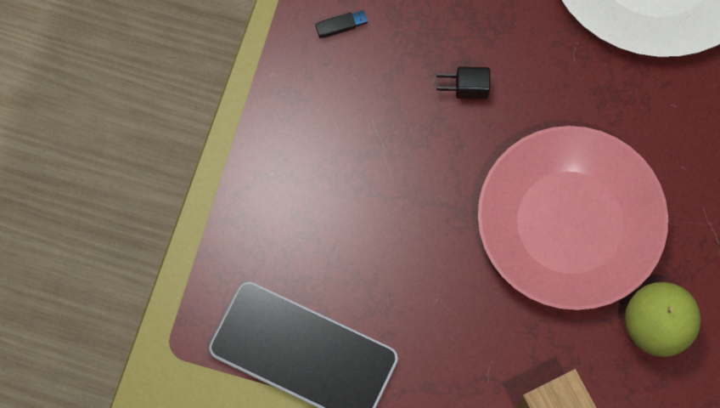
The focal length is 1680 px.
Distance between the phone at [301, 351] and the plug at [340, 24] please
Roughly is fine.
~1 foot
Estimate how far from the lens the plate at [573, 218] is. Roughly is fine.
I'd estimate 5 feet.
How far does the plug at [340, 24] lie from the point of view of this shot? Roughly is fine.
Around 5 feet.
